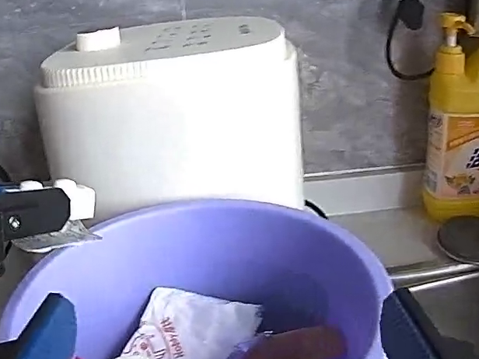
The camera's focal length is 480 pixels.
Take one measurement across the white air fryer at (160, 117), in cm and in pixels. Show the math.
Actual size ≈ 18.4 cm
Opposite edges: (40, 125), (299, 109)
Size in pixels = √((299 - 40)² + (125 - 109)²) = 259 px
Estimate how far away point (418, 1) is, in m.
0.459
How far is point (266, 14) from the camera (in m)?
0.501
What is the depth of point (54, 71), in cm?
30.5
